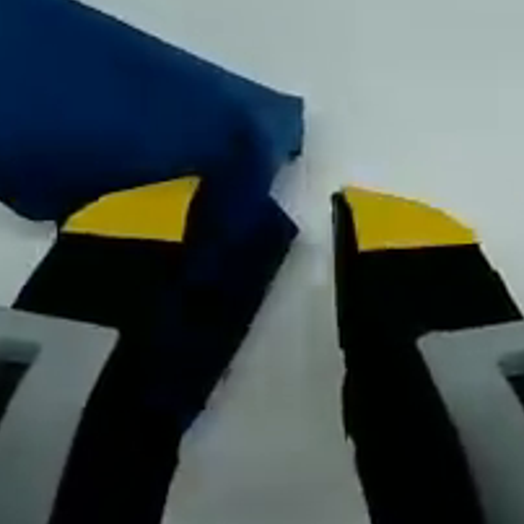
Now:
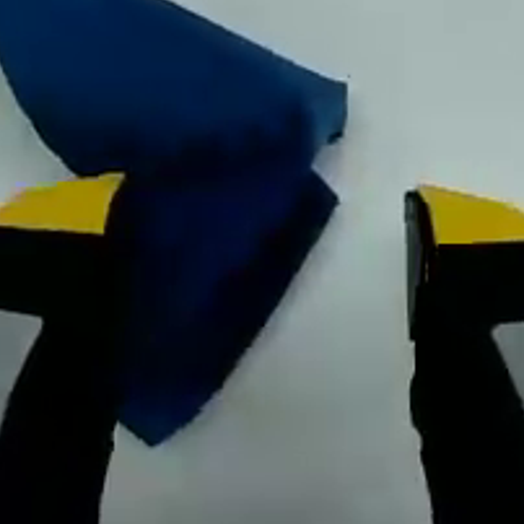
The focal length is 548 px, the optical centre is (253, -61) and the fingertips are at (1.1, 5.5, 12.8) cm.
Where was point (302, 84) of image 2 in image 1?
[246, 96]
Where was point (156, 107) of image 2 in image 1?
[98, 130]
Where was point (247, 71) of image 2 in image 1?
[186, 84]
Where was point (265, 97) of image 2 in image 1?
[206, 112]
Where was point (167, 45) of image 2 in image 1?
[103, 61]
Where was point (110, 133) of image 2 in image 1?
[51, 160]
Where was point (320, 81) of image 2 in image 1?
[269, 94]
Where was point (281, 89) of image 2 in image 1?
[222, 102]
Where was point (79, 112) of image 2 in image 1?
[17, 139]
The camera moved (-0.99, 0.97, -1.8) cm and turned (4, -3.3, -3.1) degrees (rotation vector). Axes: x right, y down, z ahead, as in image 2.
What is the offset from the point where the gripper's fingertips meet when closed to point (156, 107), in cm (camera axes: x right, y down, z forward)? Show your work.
Same point in image 1: (98, 130)
Lens distortion: too large to triangulate
Depth ≈ 14.1 cm
Right of the camera ≈ -2.6 cm
Down from the camera ≈ 4.5 cm
Offset = (right, down, depth) − fingertips = (-2.6, 4.5, 14.1) − (1.1, 5.5, 12.8) = (-3.7, -1.0, 1.3) cm
Is that point where the fingertips would close? maybe
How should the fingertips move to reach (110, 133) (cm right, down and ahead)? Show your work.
Same point in image 1: (51, 160)
Lens distortion: too large to triangulate
Depth ≈ 14.1 cm
Right of the camera ≈ -4.0 cm
Down from the camera ≈ 5.4 cm
Offset = (right, down, depth) − fingertips = (-4.0, 5.4, 14.1) − (1.1, 5.5, 12.8) = (-5.1, -0.1, 1.3) cm
Is that point where the fingertips would close? no
